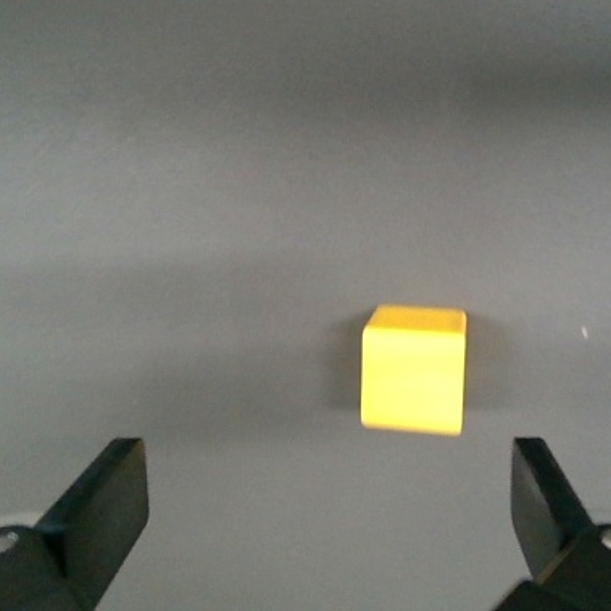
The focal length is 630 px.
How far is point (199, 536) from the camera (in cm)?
37.3
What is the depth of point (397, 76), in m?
0.332
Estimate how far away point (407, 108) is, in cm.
33.4
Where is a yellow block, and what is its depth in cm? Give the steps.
Position in the image: (411, 369)
Edge pixels: (361, 368), (463, 371)
Size in pixels = √((463 - 361)² + (371 - 368)²) = 102 px
Real size ≈ 4.9 cm
Distance = focal length × real size / size in pixels = 630 × 4.9 / 102 = 30.3 cm
